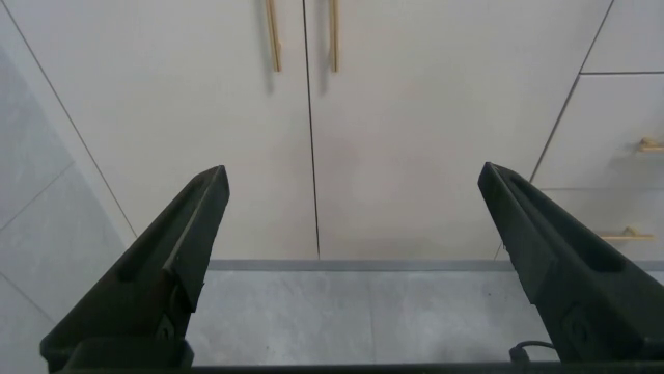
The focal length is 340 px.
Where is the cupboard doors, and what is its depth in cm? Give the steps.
Position in the image: (415, 125)
Opposite edges: (313, 129), (551, 129)
Span in pixels = 551 - 313 = 238 px
Physical span ~ 40.3 cm
Distance = focal length * physical span / span in pixels = 340 * 40.3 / 238 = 57.6 cm
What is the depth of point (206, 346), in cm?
74.2
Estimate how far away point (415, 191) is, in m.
0.652
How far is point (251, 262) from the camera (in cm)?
86.3
